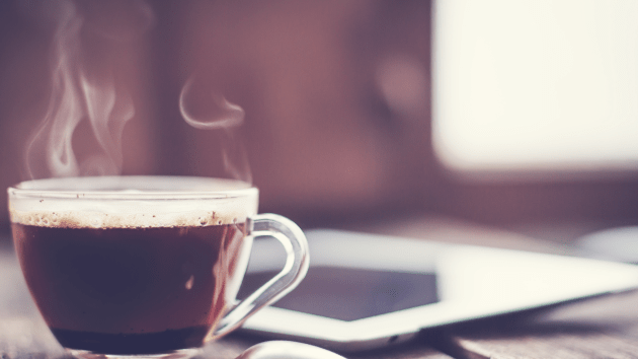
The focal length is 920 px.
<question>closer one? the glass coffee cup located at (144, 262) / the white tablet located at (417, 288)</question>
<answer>glass coffee cup</answer>
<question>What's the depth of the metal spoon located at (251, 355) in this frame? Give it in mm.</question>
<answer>283</answer>
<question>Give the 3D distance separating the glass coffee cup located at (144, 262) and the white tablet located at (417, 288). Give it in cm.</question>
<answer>14.2</answer>
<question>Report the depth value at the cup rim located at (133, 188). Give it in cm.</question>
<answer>35.1</answer>
